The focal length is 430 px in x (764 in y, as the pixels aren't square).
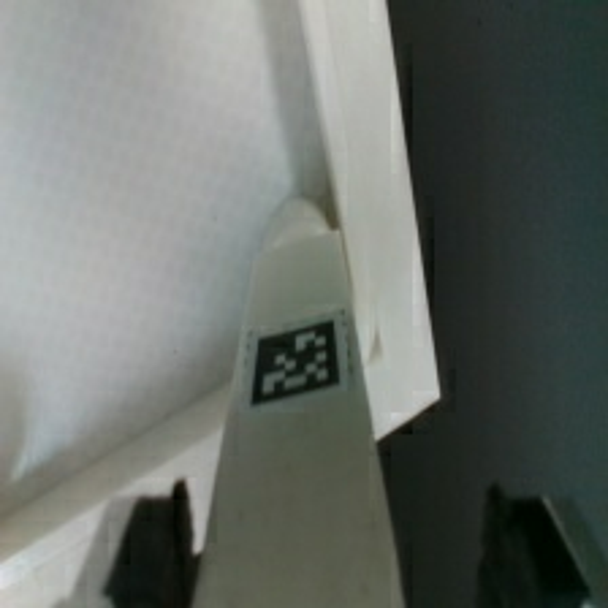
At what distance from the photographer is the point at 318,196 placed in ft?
0.614

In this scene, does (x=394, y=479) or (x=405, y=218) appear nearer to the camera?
(x=405, y=218)

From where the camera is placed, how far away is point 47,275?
0.181m

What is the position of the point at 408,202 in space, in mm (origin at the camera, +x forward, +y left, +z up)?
(164, -38, 21)

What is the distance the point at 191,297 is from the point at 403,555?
0.441 ft

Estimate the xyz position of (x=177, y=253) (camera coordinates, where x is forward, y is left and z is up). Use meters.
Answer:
(0.185, 0.056, 0.011)

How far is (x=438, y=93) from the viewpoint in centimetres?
18.6

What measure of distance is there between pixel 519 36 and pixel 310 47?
9.7 cm

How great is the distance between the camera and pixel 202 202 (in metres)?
0.183

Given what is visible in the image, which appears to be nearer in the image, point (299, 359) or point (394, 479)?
point (299, 359)

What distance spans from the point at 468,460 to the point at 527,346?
44 millimetres

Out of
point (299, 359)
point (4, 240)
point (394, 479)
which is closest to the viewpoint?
point (299, 359)

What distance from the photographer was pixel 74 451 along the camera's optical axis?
19.7 centimetres

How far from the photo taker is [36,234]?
0.178m

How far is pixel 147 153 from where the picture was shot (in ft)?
0.580

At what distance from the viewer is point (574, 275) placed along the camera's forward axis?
209 millimetres

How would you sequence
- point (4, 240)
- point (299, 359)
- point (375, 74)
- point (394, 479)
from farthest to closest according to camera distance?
1. point (394, 479)
2. point (4, 240)
3. point (375, 74)
4. point (299, 359)

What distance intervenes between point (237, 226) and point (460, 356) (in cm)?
11.3

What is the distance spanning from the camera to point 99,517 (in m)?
0.178

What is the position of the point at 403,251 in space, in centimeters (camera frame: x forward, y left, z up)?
(16.8, -3.7, 1.1)

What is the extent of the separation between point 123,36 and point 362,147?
9.6 centimetres

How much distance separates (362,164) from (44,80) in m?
0.125

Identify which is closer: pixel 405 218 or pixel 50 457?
pixel 405 218
